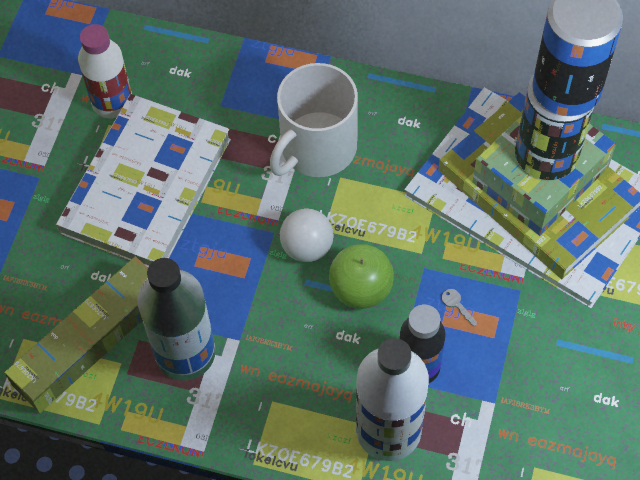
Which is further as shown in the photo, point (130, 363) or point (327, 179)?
point (327, 179)

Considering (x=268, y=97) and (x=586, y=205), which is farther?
(x=268, y=97)

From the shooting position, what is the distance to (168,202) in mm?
1498

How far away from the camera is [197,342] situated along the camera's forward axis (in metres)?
1.36

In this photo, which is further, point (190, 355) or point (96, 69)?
point (96, 69)

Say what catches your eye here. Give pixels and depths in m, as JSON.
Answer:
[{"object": "can", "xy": [576, 54], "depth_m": 1.221}, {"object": "ball", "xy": [306, 235], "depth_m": 1.442}]

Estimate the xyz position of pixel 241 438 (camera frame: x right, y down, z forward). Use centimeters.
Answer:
(-7.9, 20.0, 139.9)

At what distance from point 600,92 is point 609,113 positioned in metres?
0.76

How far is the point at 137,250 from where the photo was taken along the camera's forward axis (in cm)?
147.2

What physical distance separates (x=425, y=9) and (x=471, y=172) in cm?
51.6

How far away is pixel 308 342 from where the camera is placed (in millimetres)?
1445

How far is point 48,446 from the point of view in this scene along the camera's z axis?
7.405 feet

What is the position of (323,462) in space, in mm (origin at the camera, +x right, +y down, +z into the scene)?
(3, 222, 1386)

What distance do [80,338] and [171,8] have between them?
831 millimetres

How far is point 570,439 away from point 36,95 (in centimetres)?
70.9

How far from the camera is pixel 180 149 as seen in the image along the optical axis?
152.8 centimetres

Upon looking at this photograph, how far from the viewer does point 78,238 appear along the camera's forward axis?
1503 mm

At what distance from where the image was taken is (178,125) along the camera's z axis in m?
1.54
